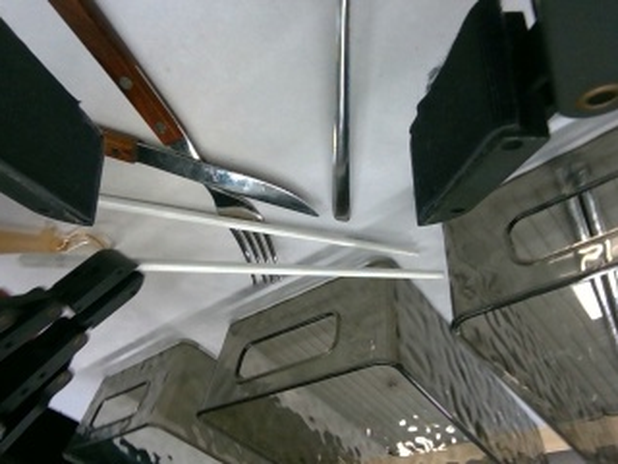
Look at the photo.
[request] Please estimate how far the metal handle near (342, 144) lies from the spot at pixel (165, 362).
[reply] 10.0 in
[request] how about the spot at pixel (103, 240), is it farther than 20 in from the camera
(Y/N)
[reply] N
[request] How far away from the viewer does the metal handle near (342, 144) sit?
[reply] 8.3 in
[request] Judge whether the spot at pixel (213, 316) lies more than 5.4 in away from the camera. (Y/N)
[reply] Y
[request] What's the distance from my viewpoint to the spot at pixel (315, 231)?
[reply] 10.3 in
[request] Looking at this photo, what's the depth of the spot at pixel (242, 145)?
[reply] 8.9 in
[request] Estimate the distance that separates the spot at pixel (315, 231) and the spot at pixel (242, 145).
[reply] 2.8 in
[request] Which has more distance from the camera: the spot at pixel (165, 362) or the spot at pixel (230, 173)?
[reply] the spot at pixel (165, 362)
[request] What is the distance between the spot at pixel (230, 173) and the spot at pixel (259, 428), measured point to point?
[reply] 8.0 in
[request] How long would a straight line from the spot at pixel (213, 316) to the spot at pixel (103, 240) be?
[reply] 4.0 in
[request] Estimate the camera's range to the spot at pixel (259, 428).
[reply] 12.5 in
